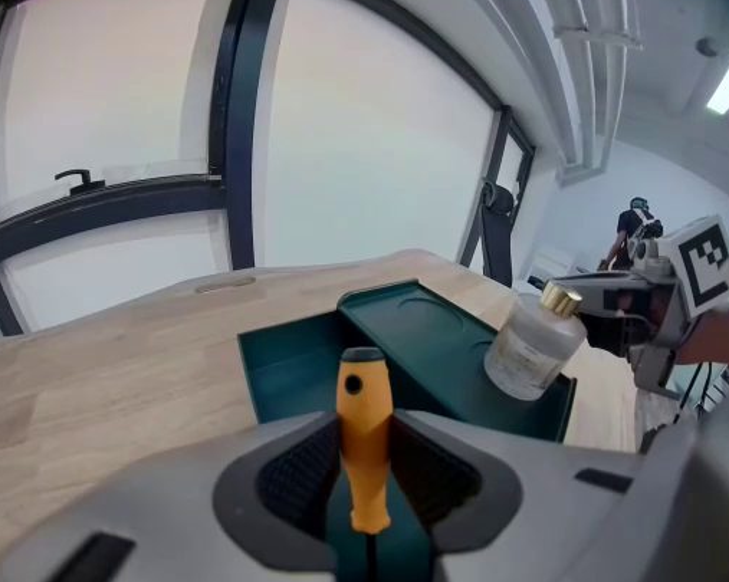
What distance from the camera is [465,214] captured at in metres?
1.55

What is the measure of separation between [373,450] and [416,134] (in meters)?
1.22

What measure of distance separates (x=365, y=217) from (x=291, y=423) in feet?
3.25

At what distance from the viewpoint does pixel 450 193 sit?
1319mm

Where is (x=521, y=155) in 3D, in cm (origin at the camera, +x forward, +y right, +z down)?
(178.5, 159.9, -141.3)

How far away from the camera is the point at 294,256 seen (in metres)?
0.84

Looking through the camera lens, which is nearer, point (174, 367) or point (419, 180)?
point (174, 367)

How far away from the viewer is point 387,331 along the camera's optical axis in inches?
8.17

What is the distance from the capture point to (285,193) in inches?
28.07

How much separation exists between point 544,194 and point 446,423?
9.132 ft

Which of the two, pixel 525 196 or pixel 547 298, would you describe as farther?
pixel 525 196

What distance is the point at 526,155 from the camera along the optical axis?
5.881 ft

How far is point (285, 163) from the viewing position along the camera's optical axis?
665 millimetres

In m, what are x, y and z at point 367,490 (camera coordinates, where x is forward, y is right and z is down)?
(0.095, 0.002, 0.114)

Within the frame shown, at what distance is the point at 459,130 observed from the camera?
1103mm

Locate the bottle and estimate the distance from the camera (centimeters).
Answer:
[531, 348], 13.1 centimeters

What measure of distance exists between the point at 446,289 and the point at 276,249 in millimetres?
617
